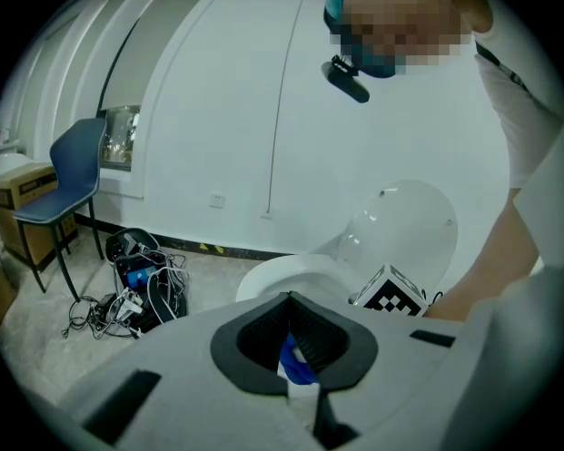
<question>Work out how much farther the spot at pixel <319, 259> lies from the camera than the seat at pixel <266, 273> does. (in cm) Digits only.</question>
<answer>12.2</answer>
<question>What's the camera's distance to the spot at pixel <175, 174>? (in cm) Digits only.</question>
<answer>68.3</answer>
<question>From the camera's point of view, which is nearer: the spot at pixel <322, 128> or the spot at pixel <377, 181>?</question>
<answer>spot at pixel <322, 128></answer>
